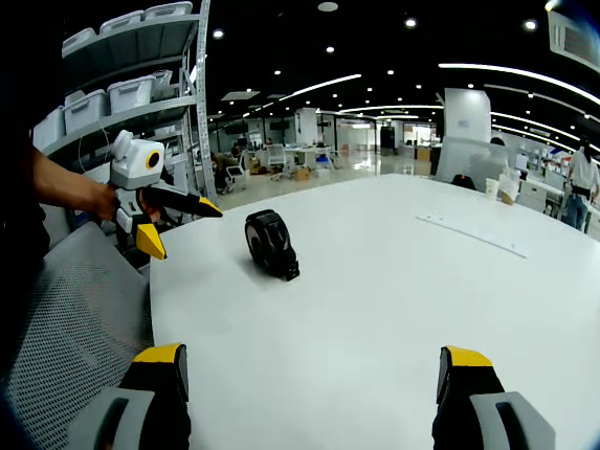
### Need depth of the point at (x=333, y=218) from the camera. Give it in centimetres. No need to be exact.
51 cm

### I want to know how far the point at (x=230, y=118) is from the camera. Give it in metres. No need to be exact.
5.02 m

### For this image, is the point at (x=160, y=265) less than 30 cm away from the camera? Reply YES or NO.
NO

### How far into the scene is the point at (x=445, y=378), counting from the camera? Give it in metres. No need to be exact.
0.06 m

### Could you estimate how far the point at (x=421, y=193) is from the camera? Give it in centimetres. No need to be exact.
72 cm

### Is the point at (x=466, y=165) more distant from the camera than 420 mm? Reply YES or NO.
YES

